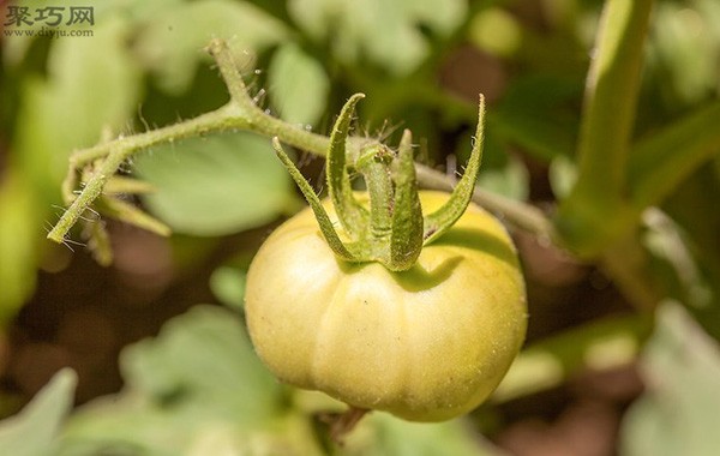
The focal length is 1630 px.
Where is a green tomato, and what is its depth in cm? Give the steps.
Position in the image: (391, 316)
Edge pixels: (247, 311), (526, 321)
Size in pixels = sqrt((526 - 247)^2 + (321 - 311)^2) = 279 px
Real size ≈ 5.3 cm
Distance = focal length * real size / size in pixels = 1630 * 5.3 / 279 = 31.0 cm
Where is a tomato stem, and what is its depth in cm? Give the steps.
Position in the image: (304, 141)
Edge pixels: (77, 151), (541, 213)
Size in pixels = sqrt((541 - 77)^2 + (213 - 151)^2) = 468 px
Real size ≈ 9.2 cm
Distance = focal length * real size / size in pixels = 1630 * 9.2 / 468 = 32.0 cm
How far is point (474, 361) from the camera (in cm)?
31.0
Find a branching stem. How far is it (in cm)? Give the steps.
Position in the image: (246, 123)
Edge pixels: (77, 151), (549, 223)
Size in pixels = sqrt((549 - 77)^2 + (223 - 151)^2) = 477 px
Real size ≈ 9.5 cm
Distance = focal length * real size / size in pixels = 1630 * 9.5 / 477 = 32.5 cm
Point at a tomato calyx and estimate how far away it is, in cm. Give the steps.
Position in the image: (385, 195)
Edge pixels: (297, 183), (465, 209)
Size in pixels = sqrt((465 - 297)^2 + (209 - 183)^2) = 170 px
Real size ≈ 3.2 cm
Distance = focal length * real size / size in pixels = 1630 * 3.2 / 170 = 30.7 cm
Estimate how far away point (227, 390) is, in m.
0.479
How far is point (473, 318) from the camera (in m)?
0.309
